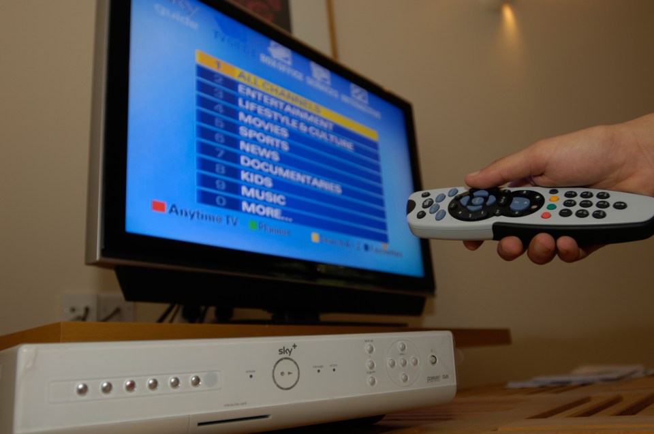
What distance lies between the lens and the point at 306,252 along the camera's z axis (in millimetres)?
908

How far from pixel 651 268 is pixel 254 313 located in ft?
3.75

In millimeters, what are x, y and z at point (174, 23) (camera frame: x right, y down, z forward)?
(-216, -273, 835)

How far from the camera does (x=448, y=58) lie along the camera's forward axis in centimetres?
170

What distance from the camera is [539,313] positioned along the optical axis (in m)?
1.58

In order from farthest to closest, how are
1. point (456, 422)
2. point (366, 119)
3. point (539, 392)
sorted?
point (366, 119)
point (539, 392)
point (456, 422)

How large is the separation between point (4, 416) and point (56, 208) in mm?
694

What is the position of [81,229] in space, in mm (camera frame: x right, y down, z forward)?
(-428, 23, 1032)

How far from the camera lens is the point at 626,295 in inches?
64.3

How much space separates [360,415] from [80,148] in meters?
0.77

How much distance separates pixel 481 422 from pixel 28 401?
0.40 metres

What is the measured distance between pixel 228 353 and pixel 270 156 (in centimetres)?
50

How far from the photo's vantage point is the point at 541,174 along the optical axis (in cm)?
74

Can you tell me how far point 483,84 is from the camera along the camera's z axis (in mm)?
1713

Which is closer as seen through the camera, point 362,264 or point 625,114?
point 362,264

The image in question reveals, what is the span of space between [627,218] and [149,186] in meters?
0.54

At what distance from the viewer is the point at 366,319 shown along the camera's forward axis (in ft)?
4.49

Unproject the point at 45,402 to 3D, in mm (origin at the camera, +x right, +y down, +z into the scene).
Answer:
(-173, 114, 364)

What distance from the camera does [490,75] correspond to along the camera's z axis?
173 centimetres

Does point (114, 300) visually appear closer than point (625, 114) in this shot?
Yes

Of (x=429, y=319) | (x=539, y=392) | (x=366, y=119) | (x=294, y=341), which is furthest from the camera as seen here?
(x=429, y=319)

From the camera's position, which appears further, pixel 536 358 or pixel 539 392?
pixel 536 358

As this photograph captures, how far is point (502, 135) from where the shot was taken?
5.51 feet
